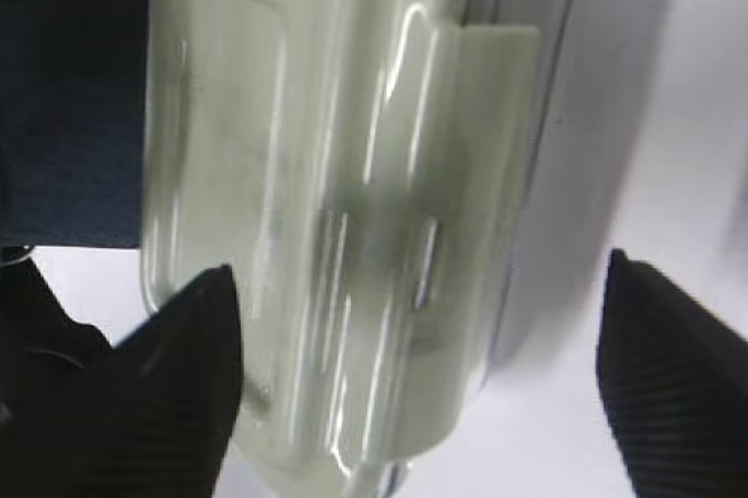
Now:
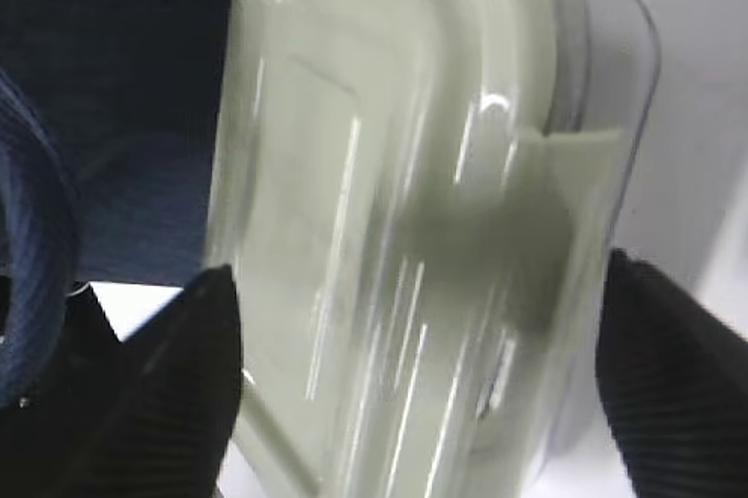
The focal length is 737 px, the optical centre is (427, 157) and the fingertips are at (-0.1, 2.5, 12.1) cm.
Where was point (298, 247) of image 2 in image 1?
[236, 172]
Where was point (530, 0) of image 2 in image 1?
out of view
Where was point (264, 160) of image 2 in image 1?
[196, 90]
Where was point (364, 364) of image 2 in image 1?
[305, 277]
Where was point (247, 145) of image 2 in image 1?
[178, 78]
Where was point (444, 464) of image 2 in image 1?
[387, 362]
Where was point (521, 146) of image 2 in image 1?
[439, 38]
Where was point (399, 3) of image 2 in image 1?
out of view
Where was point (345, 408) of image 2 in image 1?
[289, 323]
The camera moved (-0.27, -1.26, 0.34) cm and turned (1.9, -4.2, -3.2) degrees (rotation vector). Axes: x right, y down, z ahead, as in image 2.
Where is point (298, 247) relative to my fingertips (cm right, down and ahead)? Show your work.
In image 1: (236, 172)
Lens distortion: small
Without the rotation = (236, 172) rotated by (-1.9, 4.2, 3.2) degrees = (291, 187)
Shift in y = 187 − 247 = -60 px
Pixels from centre = 187 − 157 = 30 px
Depth = (focal length × move down − pixels from centre × move ahead) ÷ shift = (737 × (-1.26) − 30 × 0.34) ÷ (-60) = (-928.62 − 10.2) ÷ (-60) = -938.82 ÷ (-60) = 15.6 cm
Right of the camera = (x − centre x) × depth ÷ focal length = (298 − 427) × 15.6 ÷ 737 = -2.7 cm
Down from the camera = (y − centre y) × depth ÷ focal length = (247 − 157) × 15.6 ÷ 737 = 1.9 cm
Offset = (right, down, depth) − fingertips = (-2.7, 1.9, 15.6) − (-0.1, 2.5, 12.1) = (-2.6, -0.6, 3.5) cm
Between the fingers? no
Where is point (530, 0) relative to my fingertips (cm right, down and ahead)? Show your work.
In image 1: out of view, so can't triangulate
Estimated depth ≈ 11.6 cm
Right of the camera = (x − centre x) × depth ÷ focal length = (530 − 427) × 11.6 ÷ 737 = 1.6 cm
Down from the camera = (y − centre y) × depth ÷ focal length = (0 − 157) × 11.6 ÷ 737 = -2.5 cm
Offset = (right, down, depth) − fingertips = (1.6, -2.5, 11.6) − (-0.1, 2.5, 12.1) = (1.7, -5.0, -0.5) cm
Between the fingers? no
